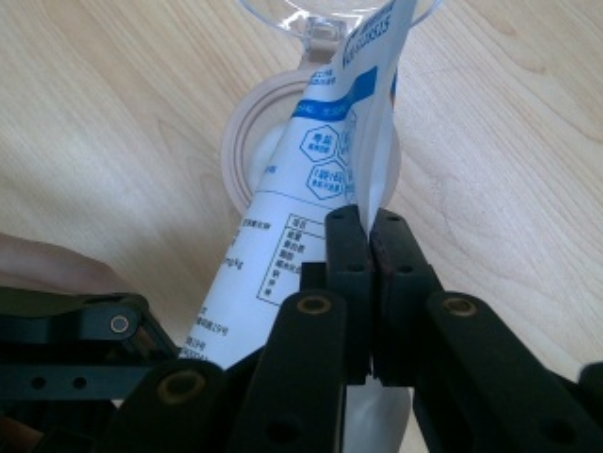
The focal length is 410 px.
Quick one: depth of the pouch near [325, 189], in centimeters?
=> 13
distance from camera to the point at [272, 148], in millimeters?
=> 188
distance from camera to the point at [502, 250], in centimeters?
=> 27
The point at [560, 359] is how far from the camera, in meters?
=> 0.26
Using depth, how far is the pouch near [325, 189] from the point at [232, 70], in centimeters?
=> 18
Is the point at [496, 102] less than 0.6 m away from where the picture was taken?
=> yes
